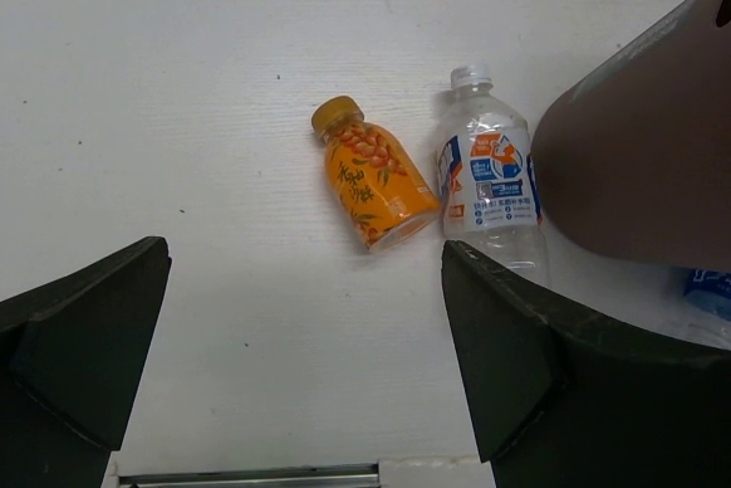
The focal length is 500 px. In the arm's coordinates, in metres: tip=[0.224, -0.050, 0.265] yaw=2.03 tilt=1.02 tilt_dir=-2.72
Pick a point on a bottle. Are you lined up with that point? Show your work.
Bottle: at (377, 184)
Going straight down, the gripper lands at: (296, 259)
Error right in the picture ≈ 0.056 m
Error up in the picture ≈ 0.052 m
Picture right, in the arm's axes = (cos(yaw), sin(yaw)) = (cos(2.03), sin(2.03)) = (-0.443, 0.896)
Picture up, in the arm's axes = (-sin(yaw), cos(yaw)) = (-0.896, -0.443)
Move = error right × picture right + error up × picture up = 0.056 × (-0.443, 0.896) + 0.052 × (-0.896, -0.443) = (-0.071, 0.027) m
New position = tip + move = (0.224, -0.050) + (-0.071, 0.027) = (0.153, -0.023) m
Distance to move = √((-0.071)² + 0.027²) = 0.076 m
Lined up (within 0.02 m)? 0.076 ≥ 0.02, so no
